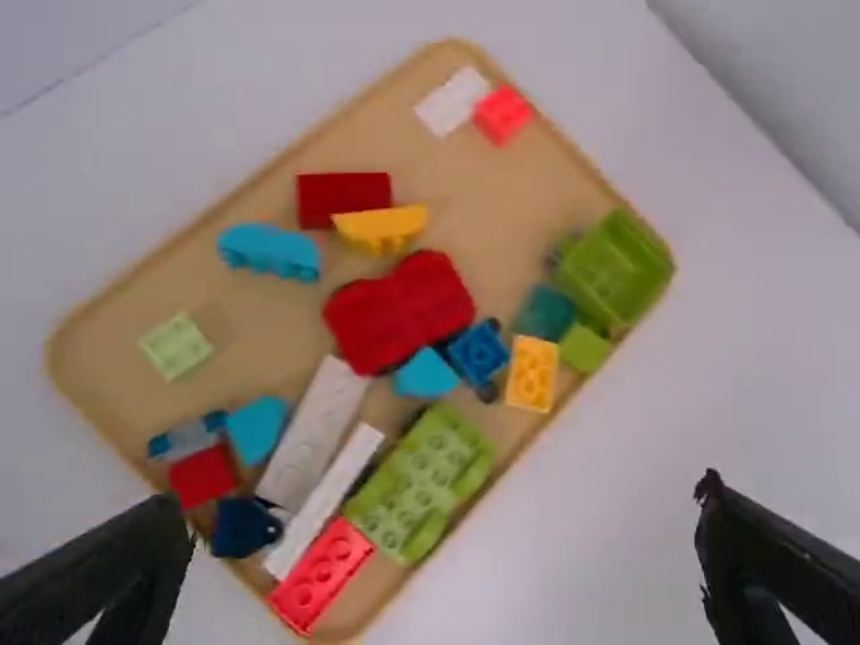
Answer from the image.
If you edit the photo so the yellow brick at pixel [531, 375] and the dark red brick at pixel [346, 200] trade places, would the dark red brick at pixel [346, 200] then be on the right or left of the yellow brick at pixel [531, 375]?
A) left B) right
B) right
If the image were flipped so that left becomes right, which side of the dark red brick at pixel [346, 200] would the yellow brick at pixel [531, 375] be on, left or right?
A) right B) left
B) left
